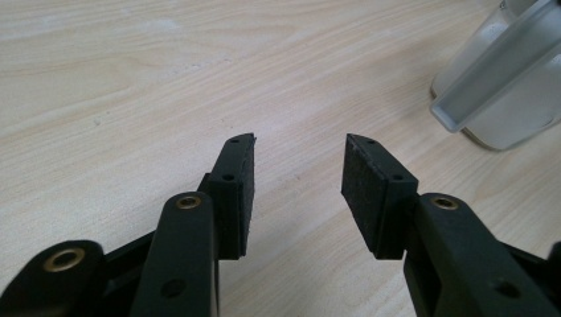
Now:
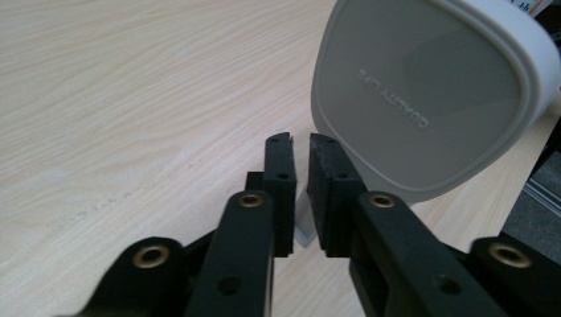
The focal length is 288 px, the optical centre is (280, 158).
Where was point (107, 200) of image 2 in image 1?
[222, 58]
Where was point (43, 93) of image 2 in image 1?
out of view
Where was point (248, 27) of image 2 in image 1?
out of view
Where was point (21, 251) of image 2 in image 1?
[137, 85]
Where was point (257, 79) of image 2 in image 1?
out of view
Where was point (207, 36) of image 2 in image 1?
out of view
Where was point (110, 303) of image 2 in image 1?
on the gripper
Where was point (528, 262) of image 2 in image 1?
on the gripper
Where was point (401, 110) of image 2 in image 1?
moved
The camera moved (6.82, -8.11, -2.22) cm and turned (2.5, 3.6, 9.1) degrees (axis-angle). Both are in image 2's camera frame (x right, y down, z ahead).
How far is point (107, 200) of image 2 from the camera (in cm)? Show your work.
Match in image 1: (222, 58)
Lens distortion: small
Without the rotation = (222, 58) rotated by (-2.5, -3.6, -9.1) degrees = (190, 82)
Disparity in y = 82 - 200 = -118 px
Pixels from centre = 82 - 158 = -76 px
Depth = (focal length × move down - pixels from centre × move ahead) / disparity = (288 × (-8.11) - (-76) × (-2.22)) / (-118) = (-2335.68 - 168.72) / (-118) = -2504.4 / (-118) = 21.2 cm
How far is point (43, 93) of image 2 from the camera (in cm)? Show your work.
Match in image 1: out of view, so can't triangulate
Depth ≈ 25.5 cm
